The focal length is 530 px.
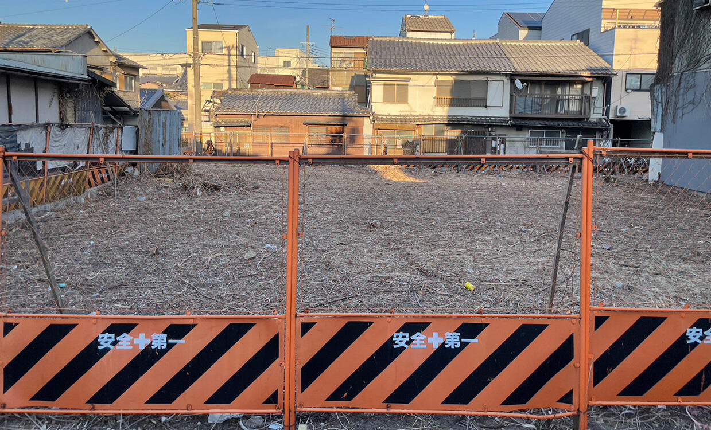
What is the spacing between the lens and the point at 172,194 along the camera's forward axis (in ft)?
36.8

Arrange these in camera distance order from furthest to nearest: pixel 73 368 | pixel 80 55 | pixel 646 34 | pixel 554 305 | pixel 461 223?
1. pixel 646 34
2. pixel 80 55
3. pixel 461 223
4. pixel 554 305
5. pixel 73 368

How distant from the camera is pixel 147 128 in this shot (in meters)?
15.0

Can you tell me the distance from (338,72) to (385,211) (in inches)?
1338

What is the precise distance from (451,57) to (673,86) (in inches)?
647

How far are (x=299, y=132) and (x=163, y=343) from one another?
26.0 m

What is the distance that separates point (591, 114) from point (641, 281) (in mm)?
24901

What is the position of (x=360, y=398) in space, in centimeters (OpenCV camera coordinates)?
(3, 105, 301)

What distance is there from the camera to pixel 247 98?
29.9 metres

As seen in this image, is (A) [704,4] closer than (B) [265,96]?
Yes

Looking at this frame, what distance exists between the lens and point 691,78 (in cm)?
1299

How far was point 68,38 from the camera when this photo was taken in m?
22.7

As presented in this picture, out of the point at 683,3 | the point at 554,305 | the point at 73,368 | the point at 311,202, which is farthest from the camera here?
the point at 683,3

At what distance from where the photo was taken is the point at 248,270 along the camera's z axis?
19.6 ft

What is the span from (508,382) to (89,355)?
93.3 inches

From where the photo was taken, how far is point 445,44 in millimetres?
30766

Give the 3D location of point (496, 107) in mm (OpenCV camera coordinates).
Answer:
(7478, -5700, 28016)

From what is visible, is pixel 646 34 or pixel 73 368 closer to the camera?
pixel 73 368

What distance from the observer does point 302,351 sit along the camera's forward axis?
298 centimetres

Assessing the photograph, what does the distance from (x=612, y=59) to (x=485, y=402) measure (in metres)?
29.6

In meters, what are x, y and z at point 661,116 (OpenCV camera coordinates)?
(8.55, -2.75, 14.78)

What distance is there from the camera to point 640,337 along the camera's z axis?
3061mm

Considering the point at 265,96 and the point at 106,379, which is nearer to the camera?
the point at 106,379
